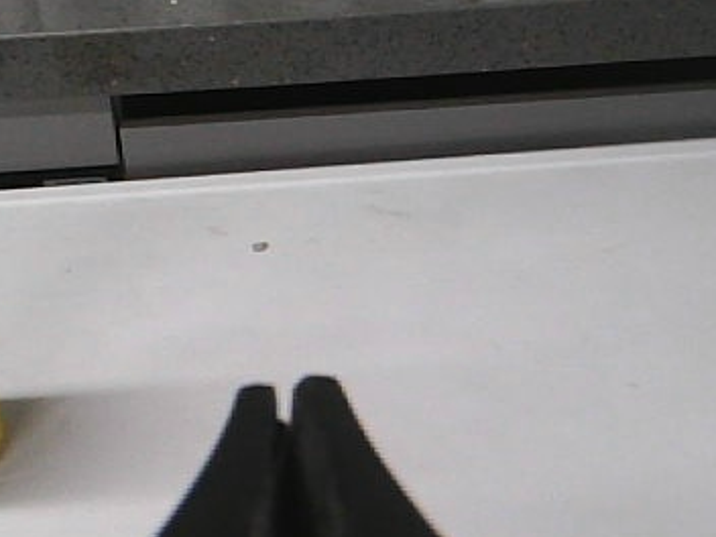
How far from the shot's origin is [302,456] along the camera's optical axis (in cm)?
9.5

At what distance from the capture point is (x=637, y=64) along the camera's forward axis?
618 millimetres

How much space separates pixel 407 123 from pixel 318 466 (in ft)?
1.718

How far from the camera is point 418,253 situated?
1.694 feet

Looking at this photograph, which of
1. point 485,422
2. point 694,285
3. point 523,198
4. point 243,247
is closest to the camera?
point 485,422

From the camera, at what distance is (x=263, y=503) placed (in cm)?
8.7

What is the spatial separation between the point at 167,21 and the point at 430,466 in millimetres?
308

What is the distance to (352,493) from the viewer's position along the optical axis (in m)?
0.089

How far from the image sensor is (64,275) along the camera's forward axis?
0.506 m

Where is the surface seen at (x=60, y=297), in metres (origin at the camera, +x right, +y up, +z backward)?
(-0.147, -0.015, -0.489)

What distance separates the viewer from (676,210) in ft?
1.791

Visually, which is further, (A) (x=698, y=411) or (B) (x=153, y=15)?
(B) (x=153, y=15)

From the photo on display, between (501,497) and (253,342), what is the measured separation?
137mm

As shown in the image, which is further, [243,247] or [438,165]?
[438,165]

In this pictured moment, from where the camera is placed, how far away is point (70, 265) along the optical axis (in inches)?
20.31

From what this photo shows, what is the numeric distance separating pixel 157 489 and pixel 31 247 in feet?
0.680

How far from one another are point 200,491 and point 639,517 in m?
0.299

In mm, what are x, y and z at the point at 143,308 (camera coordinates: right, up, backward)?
(-103, -19, -479)

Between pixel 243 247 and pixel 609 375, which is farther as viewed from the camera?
pixel 243 247

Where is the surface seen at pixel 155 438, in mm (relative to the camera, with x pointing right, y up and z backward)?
(-80, -67, -399)

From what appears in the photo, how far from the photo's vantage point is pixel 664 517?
360mm

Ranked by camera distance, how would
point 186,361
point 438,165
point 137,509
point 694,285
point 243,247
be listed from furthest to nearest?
point 438,165
point 243,247
point 694,285
point 186,361
point 137,509

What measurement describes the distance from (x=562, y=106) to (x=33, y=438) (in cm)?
36.6
